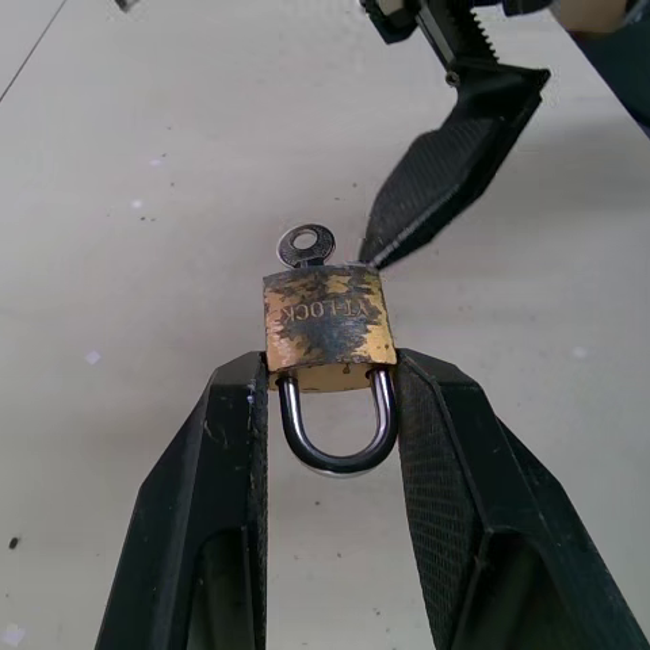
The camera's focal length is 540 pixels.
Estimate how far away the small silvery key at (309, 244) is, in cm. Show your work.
Actual span ~ 1.2 cm
Opposite edges: (277, 250), (334, 240)
Span in pixels = sqrt((334 - 277)**2 + (250 - 240)**2) = 58 px
Distance from the camera = focal length * actual span / span in pixels = 540 * 1.2 / 58 = 11.2 cm
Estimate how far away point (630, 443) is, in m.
0.180
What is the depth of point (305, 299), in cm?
9.9
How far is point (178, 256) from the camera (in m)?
0.238
